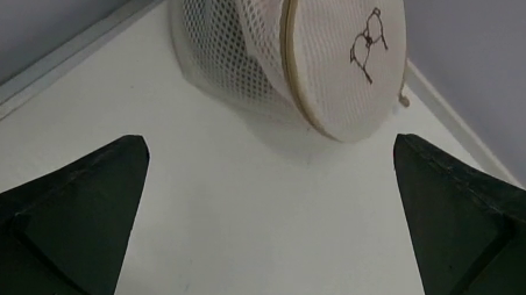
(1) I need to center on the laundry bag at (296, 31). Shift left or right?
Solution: Right.
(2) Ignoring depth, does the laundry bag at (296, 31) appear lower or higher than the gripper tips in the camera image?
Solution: Higher.
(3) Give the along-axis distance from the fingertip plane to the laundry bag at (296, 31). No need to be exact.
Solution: 12 cm.
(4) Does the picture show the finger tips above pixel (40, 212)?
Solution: Yes.
